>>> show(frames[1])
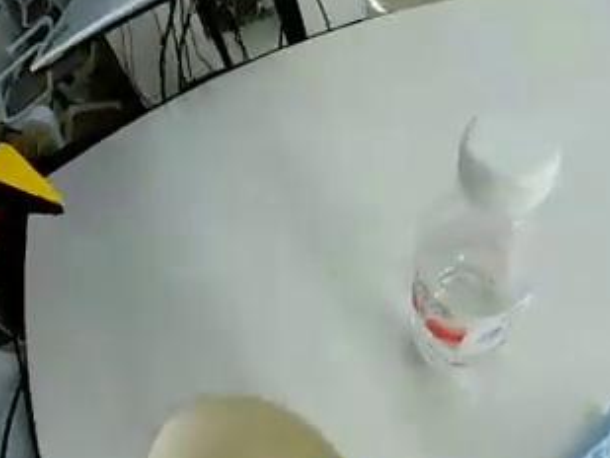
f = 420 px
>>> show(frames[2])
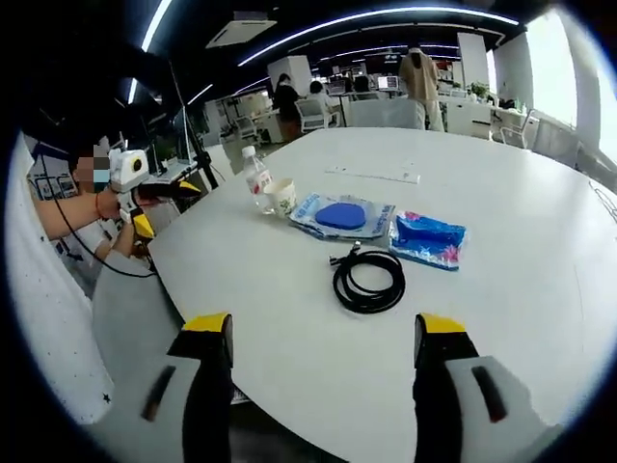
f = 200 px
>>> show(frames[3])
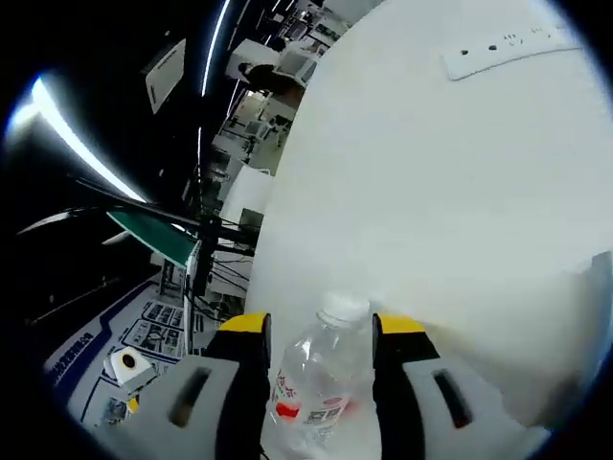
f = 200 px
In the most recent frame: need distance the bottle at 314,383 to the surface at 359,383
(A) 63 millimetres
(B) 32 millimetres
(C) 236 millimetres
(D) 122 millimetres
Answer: (B)
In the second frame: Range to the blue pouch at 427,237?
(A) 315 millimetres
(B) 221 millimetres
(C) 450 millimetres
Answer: (A)
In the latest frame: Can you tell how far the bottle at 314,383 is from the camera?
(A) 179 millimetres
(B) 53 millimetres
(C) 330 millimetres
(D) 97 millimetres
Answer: (D)
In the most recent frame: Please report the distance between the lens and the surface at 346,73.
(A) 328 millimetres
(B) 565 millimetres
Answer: (A)
